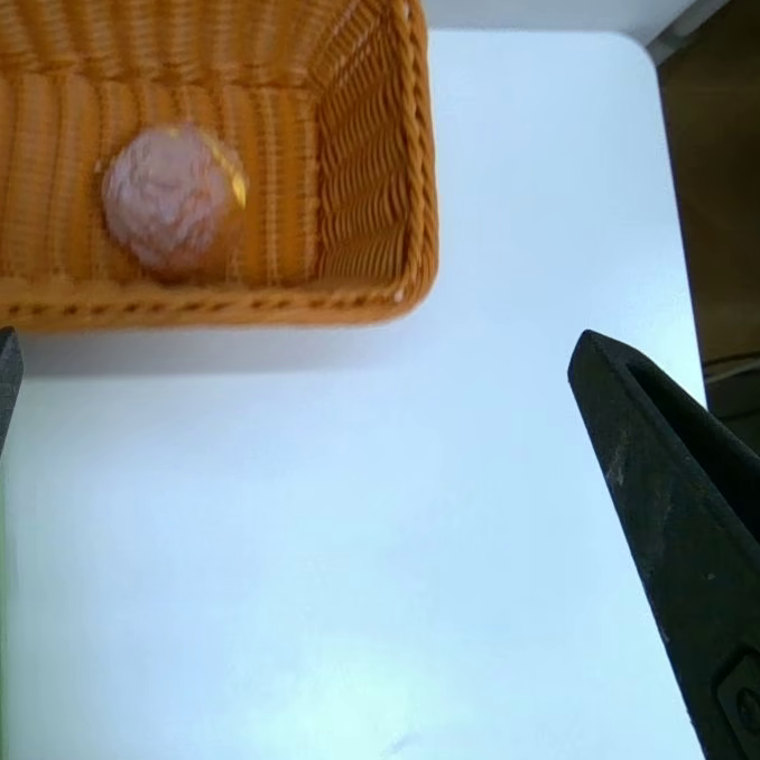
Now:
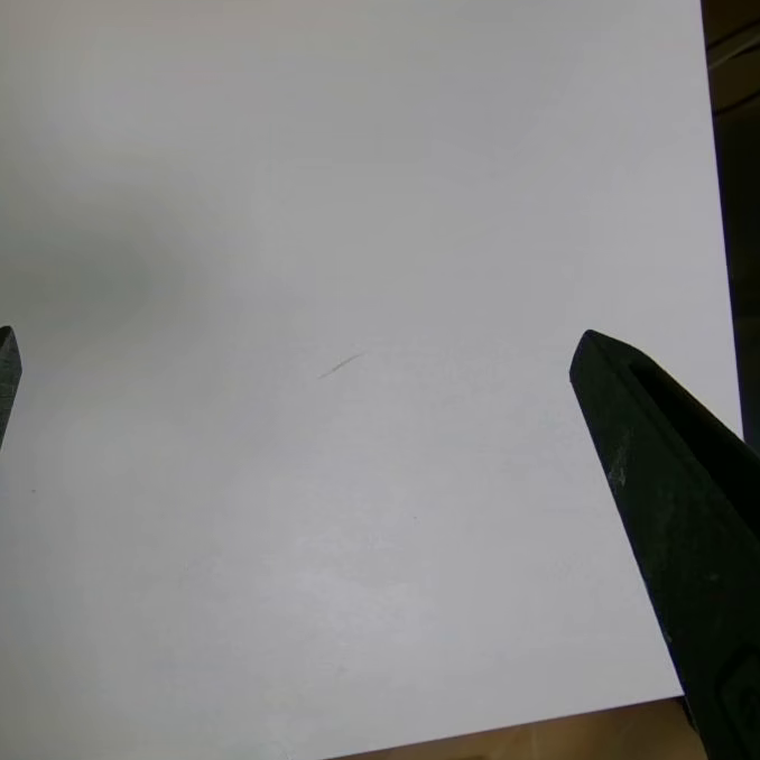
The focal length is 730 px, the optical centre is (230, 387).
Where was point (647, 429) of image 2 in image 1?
on the gripper
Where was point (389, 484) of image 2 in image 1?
out of view
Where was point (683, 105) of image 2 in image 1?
hidden
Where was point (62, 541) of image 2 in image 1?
out of view
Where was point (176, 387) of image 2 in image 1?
[252, 759]
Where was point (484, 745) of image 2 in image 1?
out of view
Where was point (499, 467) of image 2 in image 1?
out of view
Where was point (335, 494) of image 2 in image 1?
out of view
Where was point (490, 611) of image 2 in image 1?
out of view
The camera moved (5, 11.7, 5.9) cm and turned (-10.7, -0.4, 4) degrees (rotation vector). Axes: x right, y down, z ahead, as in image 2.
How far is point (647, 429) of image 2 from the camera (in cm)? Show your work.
In image 1: it moves with the camera, so can't triangulate
Estimated depth ≈ 9.7 cm
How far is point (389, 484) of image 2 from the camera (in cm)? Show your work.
In image 1: out of view, so can't triangulate
Estimated depth ≈ 35.2 cm
